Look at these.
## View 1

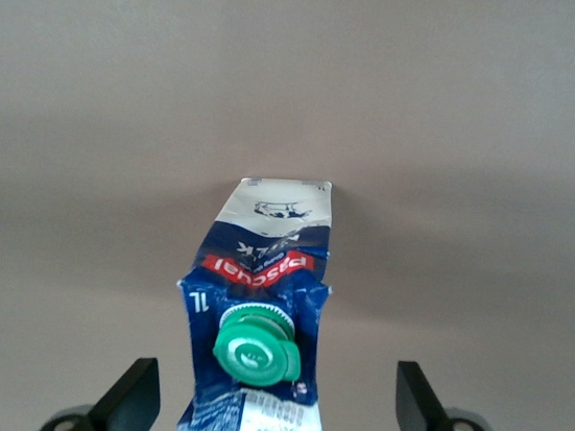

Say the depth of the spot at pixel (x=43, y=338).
40.9 cm
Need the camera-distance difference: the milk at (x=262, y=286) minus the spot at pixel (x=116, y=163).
-17.3 cm
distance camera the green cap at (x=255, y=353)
15.6 cm
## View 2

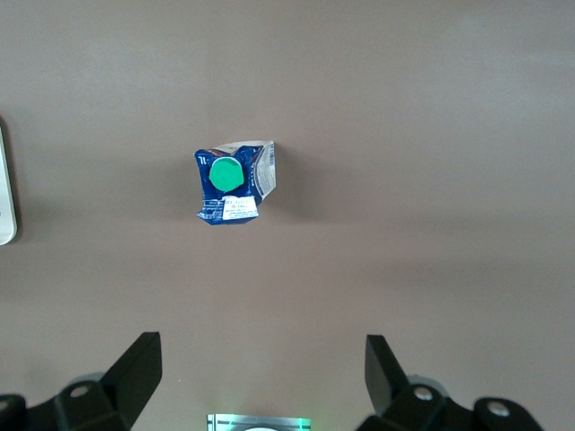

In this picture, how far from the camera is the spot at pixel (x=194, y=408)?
65.3 cm
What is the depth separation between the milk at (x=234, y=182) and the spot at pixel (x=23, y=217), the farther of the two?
22.9 cm
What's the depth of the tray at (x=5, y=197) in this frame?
54.5 cm
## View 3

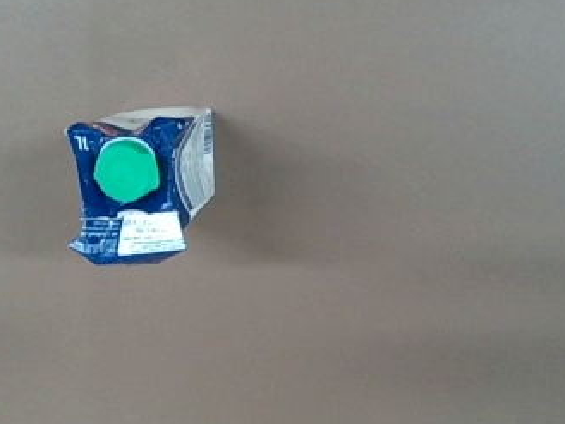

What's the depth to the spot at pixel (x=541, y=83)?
54.1 cm
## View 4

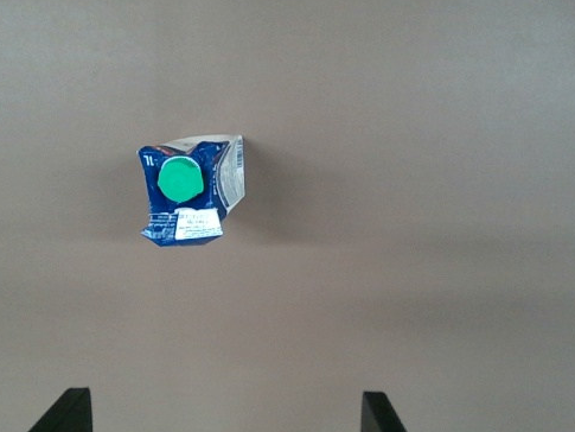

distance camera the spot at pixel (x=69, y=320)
56.9 cm
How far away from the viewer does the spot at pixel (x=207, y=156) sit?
34.9 cm
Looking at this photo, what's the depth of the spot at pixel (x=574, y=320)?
58.2 cm
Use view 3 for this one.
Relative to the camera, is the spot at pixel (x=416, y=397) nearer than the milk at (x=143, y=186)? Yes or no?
No
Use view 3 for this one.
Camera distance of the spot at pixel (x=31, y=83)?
52.4 cm
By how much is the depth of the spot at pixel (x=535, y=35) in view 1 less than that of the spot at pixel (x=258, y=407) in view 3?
29.3 cm
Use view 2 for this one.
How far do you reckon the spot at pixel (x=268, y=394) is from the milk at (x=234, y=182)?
47.0 cm
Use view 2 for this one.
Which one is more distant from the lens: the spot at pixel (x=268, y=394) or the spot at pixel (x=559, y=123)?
The spot at pixel (x=268, y=394)
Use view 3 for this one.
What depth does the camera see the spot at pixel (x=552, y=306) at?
57.7 cm
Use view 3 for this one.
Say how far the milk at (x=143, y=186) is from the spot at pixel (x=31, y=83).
24.0 cm
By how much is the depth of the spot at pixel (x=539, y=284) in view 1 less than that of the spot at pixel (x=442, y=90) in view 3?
18.8 cm
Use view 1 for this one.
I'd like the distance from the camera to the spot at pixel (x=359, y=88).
31.3 cm
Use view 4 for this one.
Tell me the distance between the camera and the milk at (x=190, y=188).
33.6 cm
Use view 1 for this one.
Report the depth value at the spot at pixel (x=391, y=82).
31.0 cm
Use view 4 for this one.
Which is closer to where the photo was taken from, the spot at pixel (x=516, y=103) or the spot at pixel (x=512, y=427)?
The spot at pixel (x=516, y=103)
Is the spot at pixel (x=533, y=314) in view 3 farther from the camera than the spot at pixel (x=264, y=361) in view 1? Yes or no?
Yes
